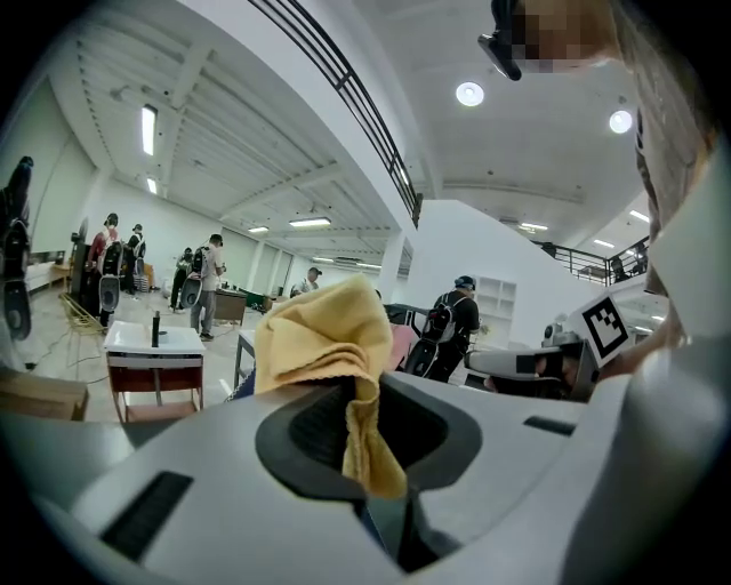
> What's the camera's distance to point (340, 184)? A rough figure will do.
It's about 2.4m away.
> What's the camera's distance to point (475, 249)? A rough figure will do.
It's about 3.0m away.
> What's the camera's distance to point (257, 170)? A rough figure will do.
It's about 2.2m away.
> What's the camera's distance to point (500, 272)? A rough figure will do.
It's about 2.7m away.
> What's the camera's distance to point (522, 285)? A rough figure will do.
It's about 2.5m away.
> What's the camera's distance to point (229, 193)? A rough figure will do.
It's about 2.9m away.
